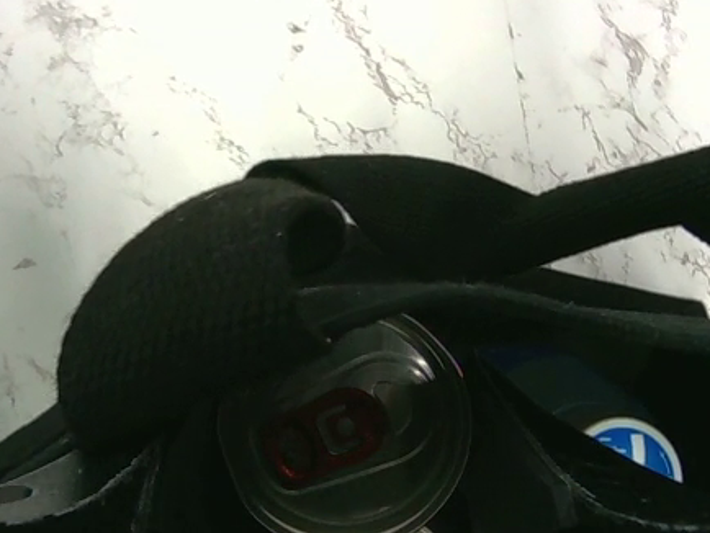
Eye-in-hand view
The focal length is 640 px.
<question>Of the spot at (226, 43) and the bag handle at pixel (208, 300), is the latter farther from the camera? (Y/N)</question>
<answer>N</answer>
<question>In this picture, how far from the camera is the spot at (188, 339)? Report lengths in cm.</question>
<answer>8.6 cm</answer>
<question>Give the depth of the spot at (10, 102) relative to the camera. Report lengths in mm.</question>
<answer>373 mm</answer>
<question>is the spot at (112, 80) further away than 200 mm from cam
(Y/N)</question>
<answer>Y</answer>
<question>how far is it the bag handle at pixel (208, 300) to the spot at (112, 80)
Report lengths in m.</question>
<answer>0.333 m</answer>
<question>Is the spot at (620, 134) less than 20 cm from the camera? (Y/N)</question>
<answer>N</answer>
